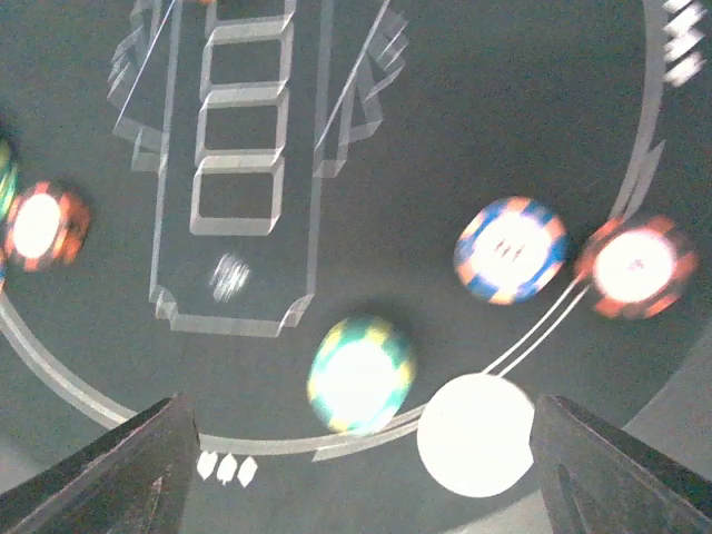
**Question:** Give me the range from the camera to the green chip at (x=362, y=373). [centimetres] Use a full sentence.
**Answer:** The green chip at (x=362, y=373) appears at a camera distance of 17.5 cm.

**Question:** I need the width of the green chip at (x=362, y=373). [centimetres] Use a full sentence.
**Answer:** Side to side, the width of the green chip at (x=362, y=373) is about 4.1 cm.

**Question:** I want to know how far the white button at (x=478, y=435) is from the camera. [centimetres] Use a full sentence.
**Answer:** The camera sees the white button at (x=478, y=435) at a depth of 18.3 cm.

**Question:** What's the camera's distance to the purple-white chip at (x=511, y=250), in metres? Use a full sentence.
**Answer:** Along the camera's viewing axis, the purple-white chip at (x=511, y=250) is 0.182 m out.

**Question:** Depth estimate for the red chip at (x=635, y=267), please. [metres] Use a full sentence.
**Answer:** In this image, the depth of the red chip at (x=635, y=267) is roughly 0.173 m.

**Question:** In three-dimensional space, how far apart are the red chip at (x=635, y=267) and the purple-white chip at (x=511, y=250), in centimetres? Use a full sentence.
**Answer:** The purple-white chip at (x=511, y=250) lies at a distance from the red chip at (x=635, y=267) of about 4.9 cm.

